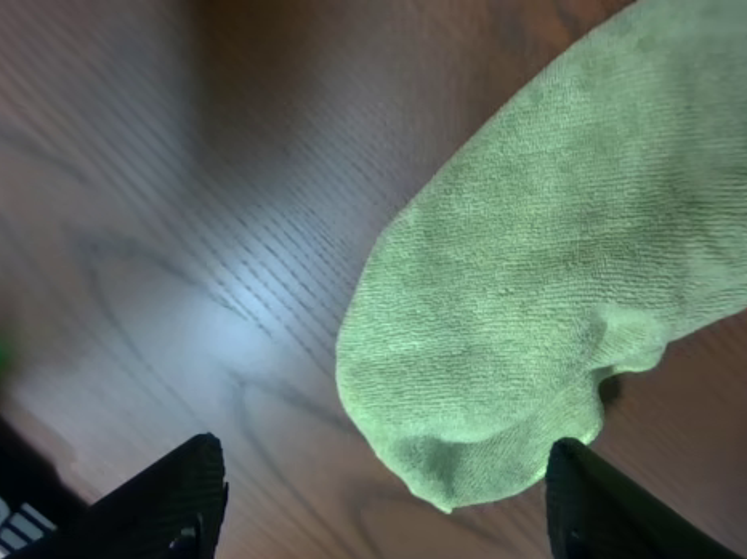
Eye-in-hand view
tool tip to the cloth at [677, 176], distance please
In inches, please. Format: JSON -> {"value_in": 5.9}
